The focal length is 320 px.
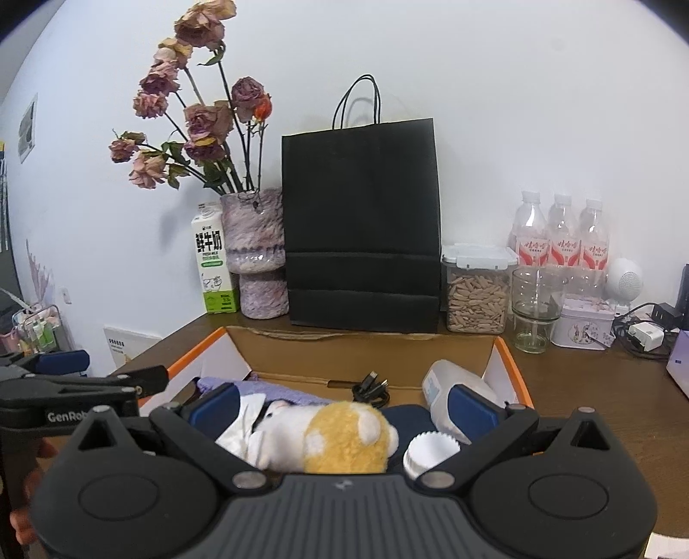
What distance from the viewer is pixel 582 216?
1.381 feet

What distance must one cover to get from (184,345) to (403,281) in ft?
1.26

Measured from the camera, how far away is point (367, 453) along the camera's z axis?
0.628 ft

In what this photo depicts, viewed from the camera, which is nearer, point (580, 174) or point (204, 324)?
point (580, 174)

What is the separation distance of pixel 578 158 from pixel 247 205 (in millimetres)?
589

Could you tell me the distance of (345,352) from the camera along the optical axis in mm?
359

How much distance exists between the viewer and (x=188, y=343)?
0.51m

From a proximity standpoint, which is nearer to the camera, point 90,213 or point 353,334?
point 353,334

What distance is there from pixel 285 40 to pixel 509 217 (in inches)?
22.33

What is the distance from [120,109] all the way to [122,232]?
407 mm

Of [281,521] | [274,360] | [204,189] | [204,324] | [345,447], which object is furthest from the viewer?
[204,189]

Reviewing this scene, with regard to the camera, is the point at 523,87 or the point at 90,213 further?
the point at 90,213

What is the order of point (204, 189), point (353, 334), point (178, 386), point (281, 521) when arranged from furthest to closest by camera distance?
1. point (204, 189)
2. point (353, 334)
3. point (178, 386)
4. point (281, 521)

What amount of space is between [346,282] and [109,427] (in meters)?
0.46

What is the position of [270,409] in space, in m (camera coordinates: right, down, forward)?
(-0.063, 0.083, 0.256)

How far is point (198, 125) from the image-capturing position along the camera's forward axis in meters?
0.38

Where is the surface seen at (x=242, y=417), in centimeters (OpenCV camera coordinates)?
(-8.5, 8.8, 24.4)

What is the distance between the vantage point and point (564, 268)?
43.4 cm

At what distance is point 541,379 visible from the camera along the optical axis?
0.34 metres

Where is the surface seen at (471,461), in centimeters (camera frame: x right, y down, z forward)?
(2.8, 3.4, 6.2)

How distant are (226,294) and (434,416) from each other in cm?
51.1

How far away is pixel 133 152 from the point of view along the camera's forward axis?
0.49 metres

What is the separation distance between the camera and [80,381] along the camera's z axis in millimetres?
124
